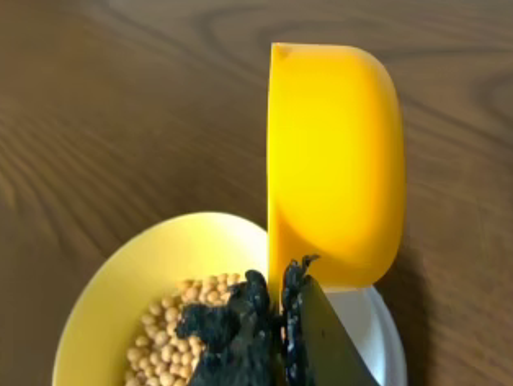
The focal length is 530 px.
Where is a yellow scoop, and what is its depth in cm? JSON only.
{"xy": [334, 130], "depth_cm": 11.0}
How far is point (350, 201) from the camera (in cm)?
10.9
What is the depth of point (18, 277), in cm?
40.0
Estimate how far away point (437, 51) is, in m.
0.395
